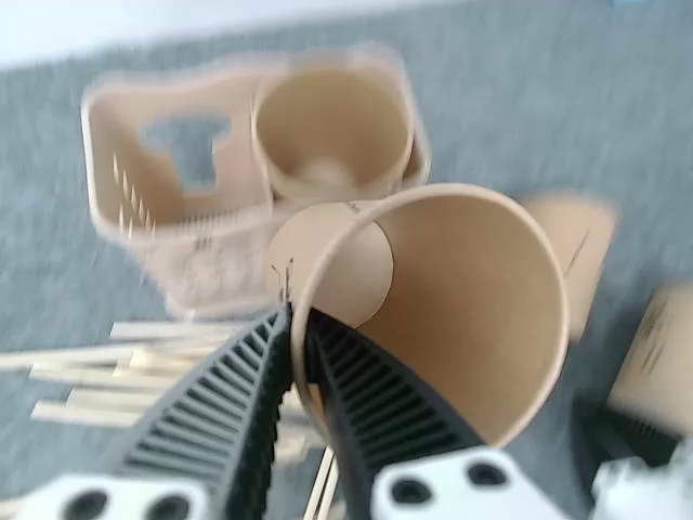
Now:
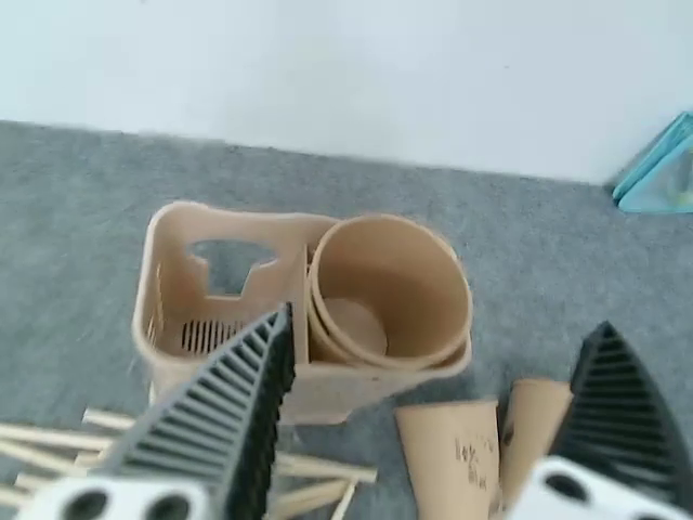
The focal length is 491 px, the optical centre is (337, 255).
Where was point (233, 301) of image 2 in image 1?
[221, 192]
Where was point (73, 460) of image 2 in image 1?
[113, 369]
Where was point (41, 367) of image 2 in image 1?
[65, 295]
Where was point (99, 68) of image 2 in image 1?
out of view
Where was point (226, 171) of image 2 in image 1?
[187, 68]
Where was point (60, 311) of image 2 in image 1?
[66, 242]
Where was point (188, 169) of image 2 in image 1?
[148, 76]
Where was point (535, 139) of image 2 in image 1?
out of view
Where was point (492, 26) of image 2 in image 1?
out of view
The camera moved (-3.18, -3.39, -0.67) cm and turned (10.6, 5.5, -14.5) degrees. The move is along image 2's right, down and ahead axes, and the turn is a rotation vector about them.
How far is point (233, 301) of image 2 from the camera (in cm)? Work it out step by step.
Match in image 1: (221, 192)
Lens distortion: small
Corrected for the turn = (221, 192) rotated by (-10.6, -5.5, 14.5) degrees = (181, 248)
Parallax in y = 248 - 301 = -53 px
Pixels from centre = 248 - 255 = -7 px
Depth = (focal length * move down - pixels from centre * move ahead) / parallax = (491 * (-3.39) - (-7) * (-0.67)) / (-53) = (-1664.49 - 4.69) / (-53) = -1669.18 / (-53) = 31.5 cm
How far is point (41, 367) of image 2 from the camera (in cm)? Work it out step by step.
Match in image 1: (65, 295)
Lens distortion: small
Corrected for the turn = (65, 295) rotated by (-10.6, -5.5, 14.5) degrees = (-20, 311)
Parallax in x = -20 - 41 = -61 px
Pixels from centre = -20 - 337 = -357 px
Depth = (focal length * move right - pixels from centre * move ahead) / parallax = (491 * (-3.18) - (-357) * (-0.67)) / (-61) = (-1561.38 - 239.19) / (-61) = -1800.57 / (-61) = 29.5 cm
